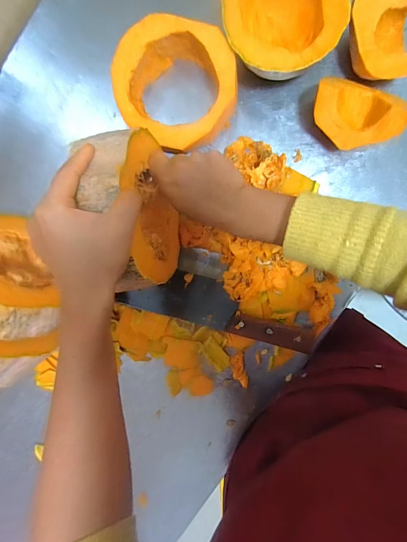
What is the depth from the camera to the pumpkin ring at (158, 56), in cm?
39.9
